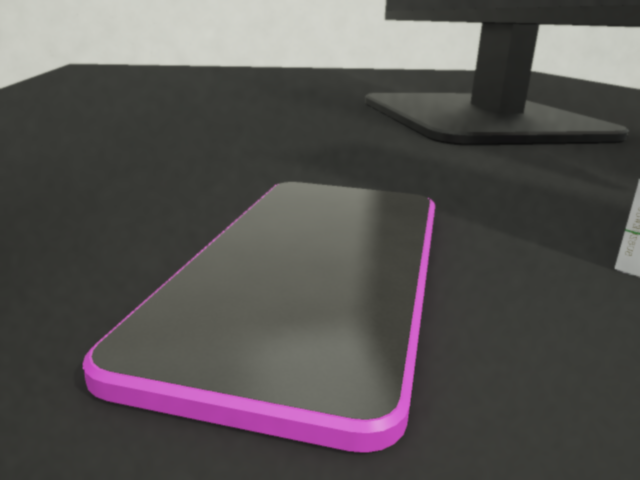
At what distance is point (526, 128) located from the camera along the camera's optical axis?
0.40m

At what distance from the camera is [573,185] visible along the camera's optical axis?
0.30 meters

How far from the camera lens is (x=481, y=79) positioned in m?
0.49

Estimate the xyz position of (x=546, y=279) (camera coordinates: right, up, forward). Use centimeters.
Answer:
(8.0, -1.4, 18.6)

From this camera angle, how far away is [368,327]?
5.41 inches

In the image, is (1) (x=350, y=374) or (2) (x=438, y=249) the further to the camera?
(2) (x=438, y=249)

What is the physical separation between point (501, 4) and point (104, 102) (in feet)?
1.24

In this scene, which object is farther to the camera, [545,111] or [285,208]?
[545,111]

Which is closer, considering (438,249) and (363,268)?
(363,268)

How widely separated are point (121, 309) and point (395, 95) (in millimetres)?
461

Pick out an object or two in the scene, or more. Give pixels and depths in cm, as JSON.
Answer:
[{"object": "monitor", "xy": [503, 74], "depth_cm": 45.7}]

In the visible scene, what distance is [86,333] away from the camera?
0.14 m

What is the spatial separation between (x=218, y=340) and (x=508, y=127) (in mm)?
343

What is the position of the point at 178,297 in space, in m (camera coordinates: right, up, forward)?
(-0.040, -0.016, 0.149)

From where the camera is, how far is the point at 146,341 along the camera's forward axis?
0.13 m

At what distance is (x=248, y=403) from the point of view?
0.11m

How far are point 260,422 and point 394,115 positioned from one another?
15.71 inches

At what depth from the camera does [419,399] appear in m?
0.12
